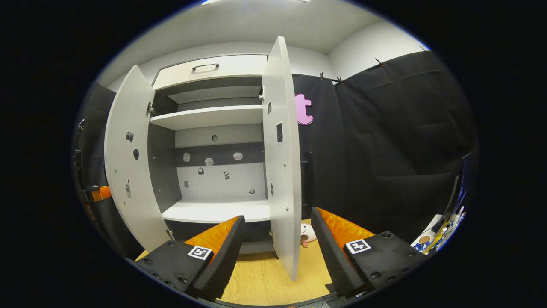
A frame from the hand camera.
Operator: Compute the depth of the shoe cabinet at pixel (209, 128) in camera coordinates.
Robot: about 25.1 cm
Operator: Next: point (196, 122) or point (345, 188), which is closer to the camera?
Robot: point (196, 122)
Operator: Estimate the distance between the camera and point (214, 172).
Robot: about 25.4 cm
